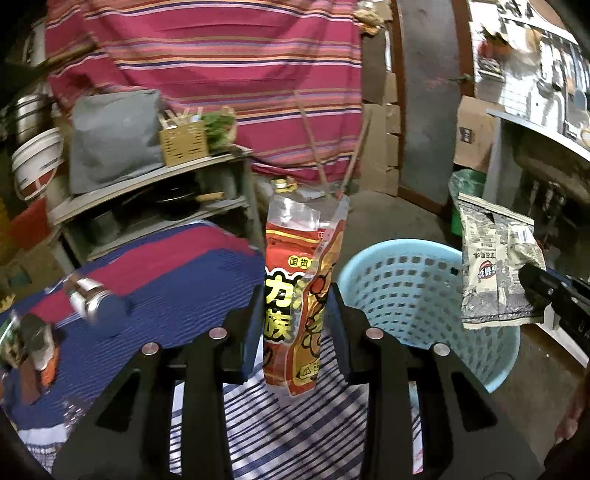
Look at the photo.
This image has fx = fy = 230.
Input: closer one? the spot at pixel 280,366 / the spot at pixel 393,309
Output: The spot at pixel 280,366
Input: Tell me how far into the scene the spot at pixel 162,93 sits, measured from the camera. (in cm)
Output: 76.2 cm
Input: Range to the spot at pixel 342,61 (cm)?
Output: 113.6 cm
Input: distance camera the spot at pixel 446,360
(in cm)
Output: 5.5 cm
Input: Depth ordering question: the spot at pixel 169,133 in front of the spot at pixel 349,386 relative to the camera?
Output: No
